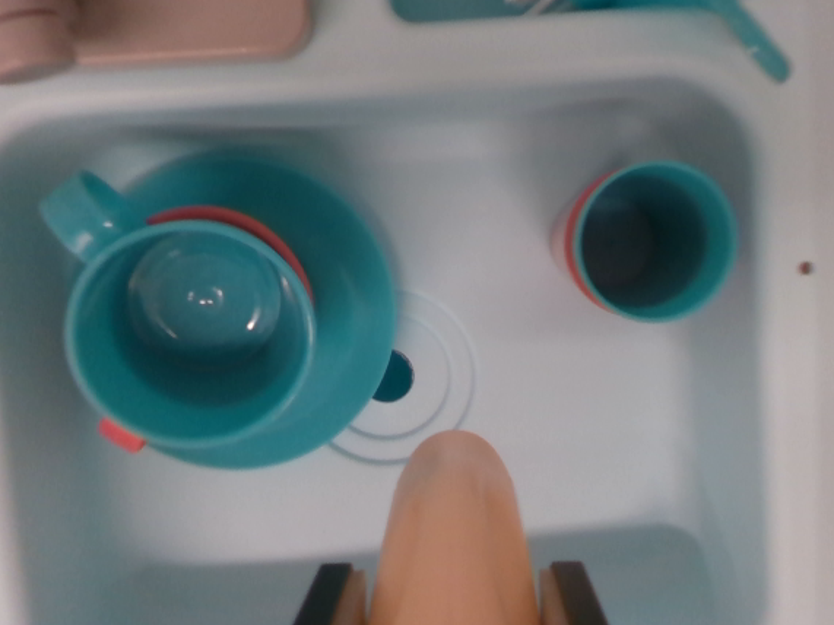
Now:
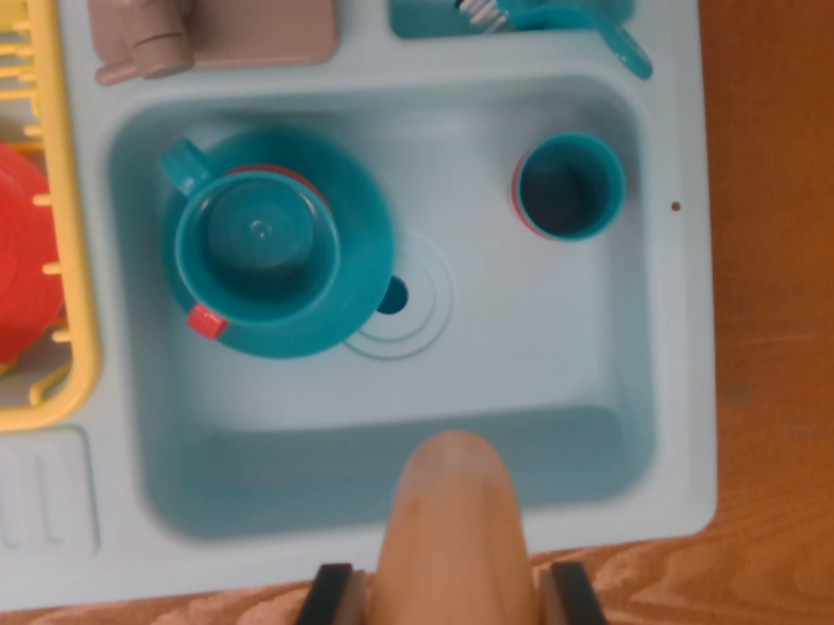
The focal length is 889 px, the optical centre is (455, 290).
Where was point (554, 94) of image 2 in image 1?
[620, 102]
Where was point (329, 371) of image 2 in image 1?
[306, 481]
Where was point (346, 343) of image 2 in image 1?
[331, 444]
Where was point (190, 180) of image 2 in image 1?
[86, 235]
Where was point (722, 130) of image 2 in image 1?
hidden
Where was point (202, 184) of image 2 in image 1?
[106, 241]
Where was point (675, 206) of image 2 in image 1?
[805, 267]
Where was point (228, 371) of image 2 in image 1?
[166, 483]
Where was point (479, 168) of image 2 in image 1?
[512, 204]
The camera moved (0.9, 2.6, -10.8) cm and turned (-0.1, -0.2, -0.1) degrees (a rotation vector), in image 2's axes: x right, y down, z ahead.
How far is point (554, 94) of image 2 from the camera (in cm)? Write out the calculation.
In image 1: (620, 102)
Lens distortion: small
With the camera's turn undone = (620, 102) rotated by (0.1, 0.2, 0.1) degrees = (624, 101)
Disparity in x = 624 - 554 = 70 px
Pixels from centre = 624 - 455 = 169 px
Depth = (focal length * move right - pixels from centre * move ahead) / disparity = (889 * 0.9 - 169 * (-10.8)) / 70 = (800.1 - (-1825.2)) / 70 = 2625.3 / 70 = 37.5 cm
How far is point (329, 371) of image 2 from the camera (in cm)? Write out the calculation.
In image 1: (306, 481)
Lens distortion: small
With the camera's turn undone = (306, 481) rotated by (0.1, 0.2, 0.1) degrees = (309, 479)
Disparity in y = 479 - 371 = 108 px
Pixels from centre = 479 - 290 = 189 px
Depth = (focal length * move down - pixels from centre * move ahead) / disparity = (889 * 2.6 - 189 * (-10.8)) / 108 = (2311.4 - (-2041.2)) / 108 = 4352.6 / 108 = 40.3 cm
